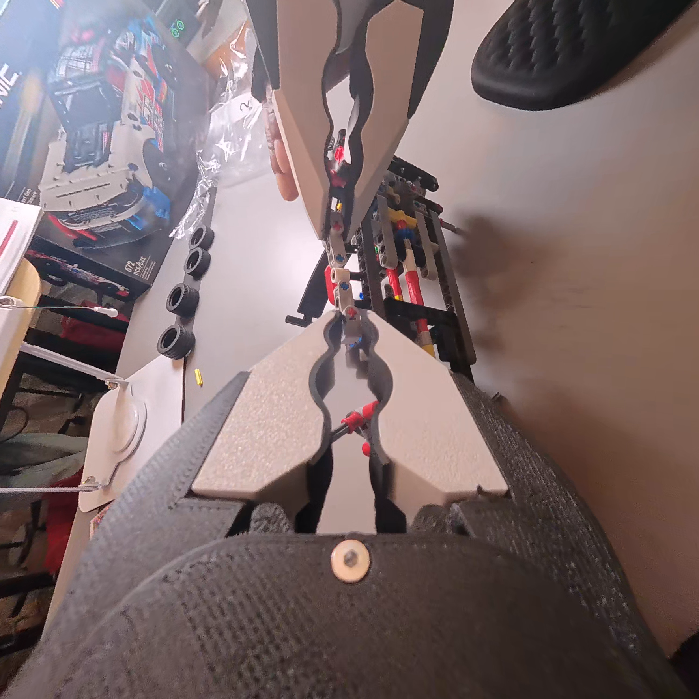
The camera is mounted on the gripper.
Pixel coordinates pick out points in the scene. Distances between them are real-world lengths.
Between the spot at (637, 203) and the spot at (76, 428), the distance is 288.1 cm.
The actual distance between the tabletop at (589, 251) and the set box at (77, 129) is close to 62.5 cm.
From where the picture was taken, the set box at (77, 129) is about 43.4 cm away.
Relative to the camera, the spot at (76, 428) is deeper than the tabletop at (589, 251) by 196.2 cm.
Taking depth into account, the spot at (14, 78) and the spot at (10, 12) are 7.0 cm apart.
